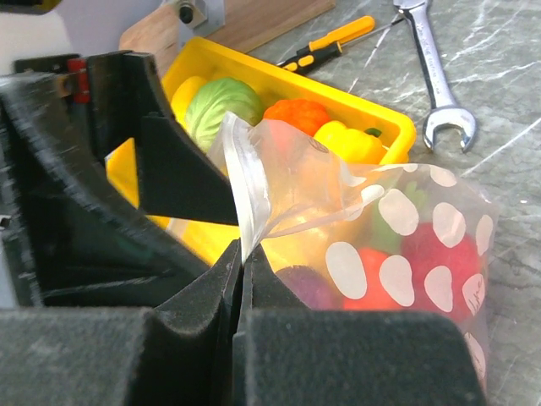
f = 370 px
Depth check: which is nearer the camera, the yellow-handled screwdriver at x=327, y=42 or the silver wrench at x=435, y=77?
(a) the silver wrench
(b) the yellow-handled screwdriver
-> (a)
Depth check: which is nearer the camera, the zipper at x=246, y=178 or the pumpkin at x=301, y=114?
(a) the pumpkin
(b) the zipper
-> (b)
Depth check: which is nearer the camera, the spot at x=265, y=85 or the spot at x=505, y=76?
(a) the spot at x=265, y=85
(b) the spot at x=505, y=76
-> (b)
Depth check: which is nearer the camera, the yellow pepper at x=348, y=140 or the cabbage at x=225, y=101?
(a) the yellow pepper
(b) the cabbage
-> (a)
